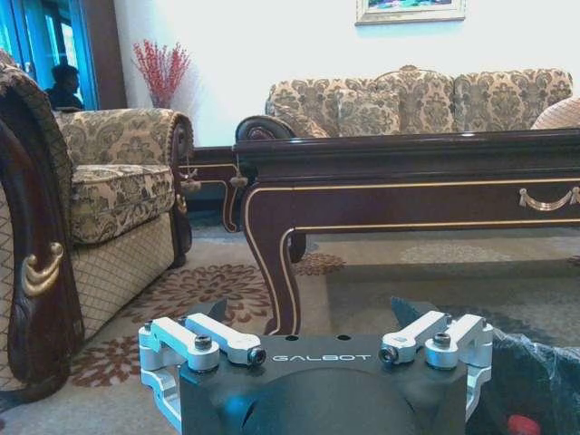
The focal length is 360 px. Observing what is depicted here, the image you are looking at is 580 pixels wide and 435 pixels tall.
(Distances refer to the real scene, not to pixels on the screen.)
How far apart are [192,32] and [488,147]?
2.585m

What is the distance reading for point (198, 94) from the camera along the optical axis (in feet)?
9.043

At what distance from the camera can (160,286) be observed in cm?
133.1

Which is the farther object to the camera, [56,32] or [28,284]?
[56,32]

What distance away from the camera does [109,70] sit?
8.380 feet

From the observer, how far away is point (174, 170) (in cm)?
140.8

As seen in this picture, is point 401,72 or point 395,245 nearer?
point 395,245

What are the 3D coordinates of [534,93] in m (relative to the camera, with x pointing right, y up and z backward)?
(1.606, 0.854, -2.349)

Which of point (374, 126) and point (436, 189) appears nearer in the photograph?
point (436, 189)

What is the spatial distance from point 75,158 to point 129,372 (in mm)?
929

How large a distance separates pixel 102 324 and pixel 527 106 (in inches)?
106.70

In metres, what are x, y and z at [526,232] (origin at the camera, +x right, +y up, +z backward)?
(1.243, -0.053, -1.883)

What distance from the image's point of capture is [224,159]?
2.038m

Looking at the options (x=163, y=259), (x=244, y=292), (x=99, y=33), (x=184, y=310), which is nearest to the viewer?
(x=184, y=310)

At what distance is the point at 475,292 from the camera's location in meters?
1.182

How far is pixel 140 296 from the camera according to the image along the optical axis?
48.73 inches

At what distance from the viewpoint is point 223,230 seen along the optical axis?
2.189m

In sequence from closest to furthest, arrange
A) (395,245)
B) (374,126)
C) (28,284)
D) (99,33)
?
(28,284) < (395,245) < (374,126) < (99,33)

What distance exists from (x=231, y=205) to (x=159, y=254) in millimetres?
828

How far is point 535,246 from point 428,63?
64.69 inches

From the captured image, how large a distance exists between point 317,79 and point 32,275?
220.1 centimetres

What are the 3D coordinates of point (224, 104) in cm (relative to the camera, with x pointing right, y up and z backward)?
(-52.4, 91.4, -276.5)

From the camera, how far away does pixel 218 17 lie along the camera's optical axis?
264.1 centimetres
